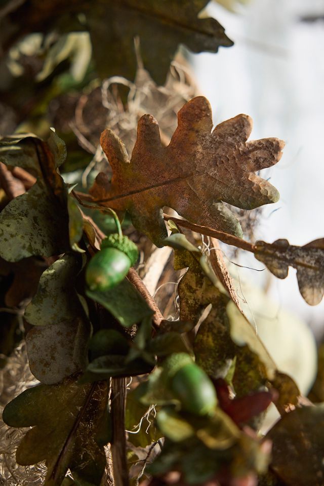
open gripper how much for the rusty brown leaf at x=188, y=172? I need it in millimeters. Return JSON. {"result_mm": 50}
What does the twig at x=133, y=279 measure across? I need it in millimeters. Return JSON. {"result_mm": 4}
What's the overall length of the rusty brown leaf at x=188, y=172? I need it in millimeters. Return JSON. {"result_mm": 84}
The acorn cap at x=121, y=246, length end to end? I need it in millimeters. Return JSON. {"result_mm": 15}
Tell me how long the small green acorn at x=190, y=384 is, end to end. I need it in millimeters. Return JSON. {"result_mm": 24}
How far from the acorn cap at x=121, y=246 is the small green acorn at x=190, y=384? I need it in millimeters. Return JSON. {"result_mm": 65}
